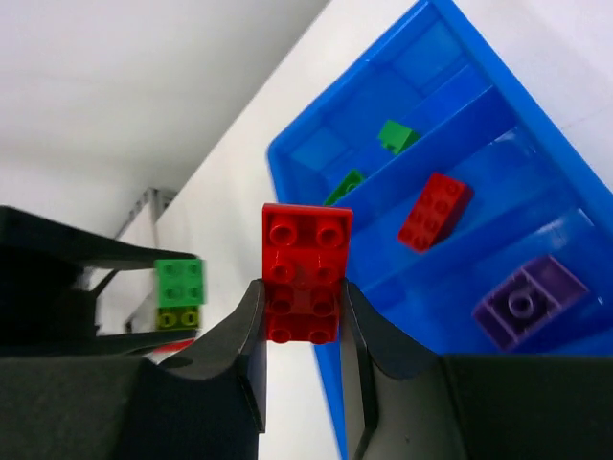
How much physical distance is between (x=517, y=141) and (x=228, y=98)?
0.523 meters

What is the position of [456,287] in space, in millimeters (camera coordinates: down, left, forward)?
(41, -111, 293)

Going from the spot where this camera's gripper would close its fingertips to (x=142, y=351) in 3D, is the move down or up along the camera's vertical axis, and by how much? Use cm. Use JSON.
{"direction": "down", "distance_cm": 5.8}

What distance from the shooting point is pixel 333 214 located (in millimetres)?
131

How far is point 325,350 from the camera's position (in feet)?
0.859

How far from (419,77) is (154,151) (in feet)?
1.801

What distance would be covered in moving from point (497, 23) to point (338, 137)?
0.170m

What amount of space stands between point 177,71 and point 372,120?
40.4cm

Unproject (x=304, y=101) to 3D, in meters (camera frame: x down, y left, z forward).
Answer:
(-0.174, 0.012, 0.491)

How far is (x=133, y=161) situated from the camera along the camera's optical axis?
0.714 meters

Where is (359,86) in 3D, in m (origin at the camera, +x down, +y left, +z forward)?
(-0.128, -0.040, 0.326)

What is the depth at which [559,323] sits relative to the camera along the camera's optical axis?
0.240 meters

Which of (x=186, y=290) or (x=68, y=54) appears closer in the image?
(x=186, y=290)

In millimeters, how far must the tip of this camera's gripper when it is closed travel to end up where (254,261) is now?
337

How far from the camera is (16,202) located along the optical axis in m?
0.706

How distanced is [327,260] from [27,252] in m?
0.186

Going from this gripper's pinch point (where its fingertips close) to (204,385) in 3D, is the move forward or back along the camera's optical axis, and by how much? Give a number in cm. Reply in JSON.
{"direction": "back", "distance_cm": 10.4}

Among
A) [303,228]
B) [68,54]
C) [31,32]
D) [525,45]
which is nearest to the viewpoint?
[303,228]

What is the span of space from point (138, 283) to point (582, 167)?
0.663 m

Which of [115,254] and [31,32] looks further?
[31,32]

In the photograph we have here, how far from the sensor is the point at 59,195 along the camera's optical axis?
0.720 metres

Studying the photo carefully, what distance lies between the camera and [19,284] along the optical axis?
0.716ft

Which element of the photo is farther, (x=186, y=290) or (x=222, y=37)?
(x=222, y=37)

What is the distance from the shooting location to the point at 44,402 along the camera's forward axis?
0.102ft

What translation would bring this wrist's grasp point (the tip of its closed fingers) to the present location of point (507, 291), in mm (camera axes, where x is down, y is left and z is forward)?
(14, -122, 82)

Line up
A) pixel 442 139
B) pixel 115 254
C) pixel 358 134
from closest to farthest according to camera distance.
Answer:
1. pixel 115 254
2. pixel 442 139
3. pixel 358 134

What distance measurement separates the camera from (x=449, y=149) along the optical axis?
29.7cm
